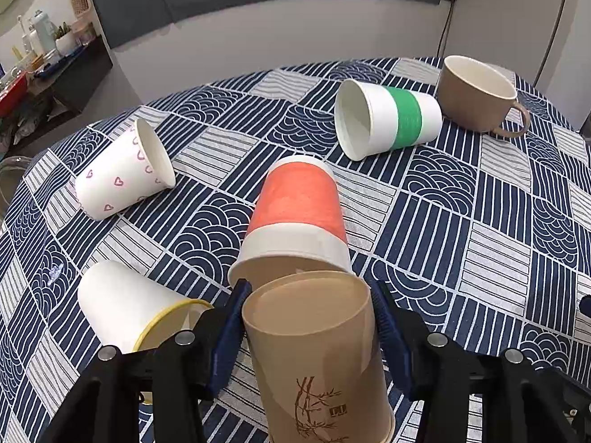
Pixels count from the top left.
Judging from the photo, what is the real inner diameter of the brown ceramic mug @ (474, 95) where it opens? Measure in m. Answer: 0.09 meters
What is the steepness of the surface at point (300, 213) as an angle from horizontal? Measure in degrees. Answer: 18 deg
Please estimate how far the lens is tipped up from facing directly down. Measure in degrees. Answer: 32 deg
